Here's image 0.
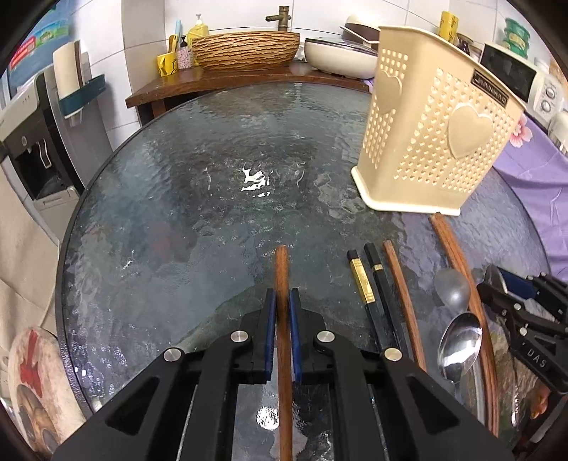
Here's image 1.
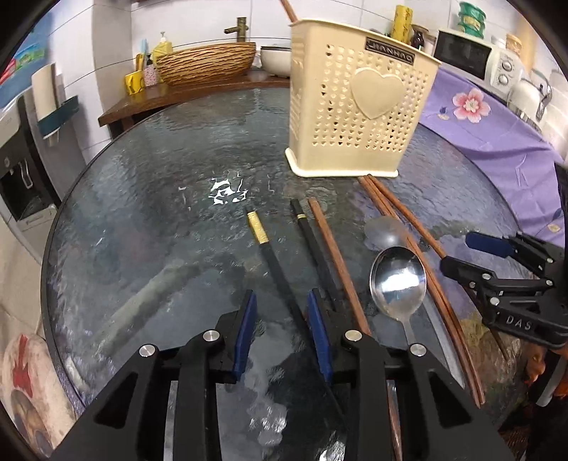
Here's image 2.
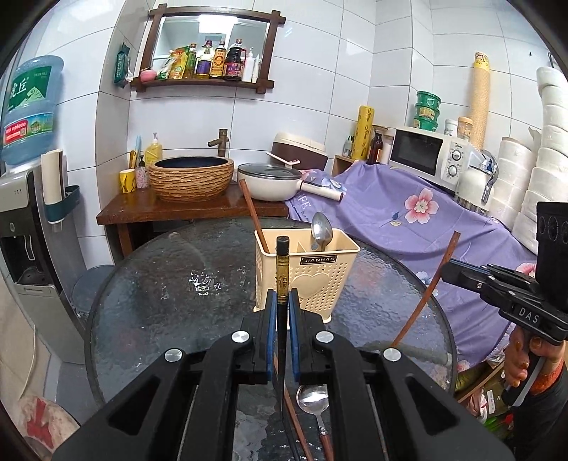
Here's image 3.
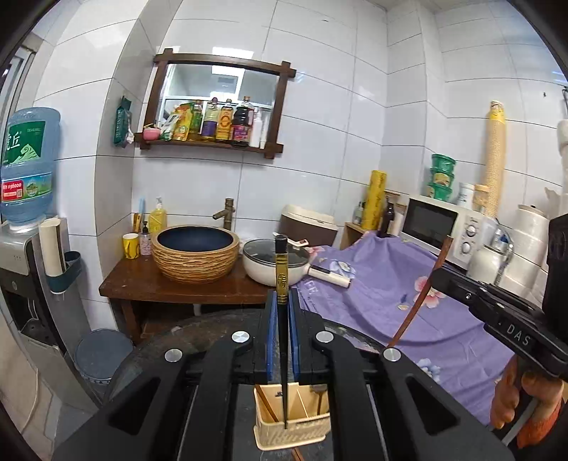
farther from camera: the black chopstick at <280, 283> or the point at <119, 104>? point at <119, 104>
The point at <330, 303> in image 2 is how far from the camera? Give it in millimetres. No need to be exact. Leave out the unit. 347
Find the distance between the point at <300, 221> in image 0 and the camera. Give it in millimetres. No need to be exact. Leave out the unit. 173
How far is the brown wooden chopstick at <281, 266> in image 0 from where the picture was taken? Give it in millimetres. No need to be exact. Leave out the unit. 135
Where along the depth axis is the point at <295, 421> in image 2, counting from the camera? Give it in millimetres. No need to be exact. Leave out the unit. 201
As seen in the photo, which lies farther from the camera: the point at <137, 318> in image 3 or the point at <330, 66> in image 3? point at <330, 66> in image 3
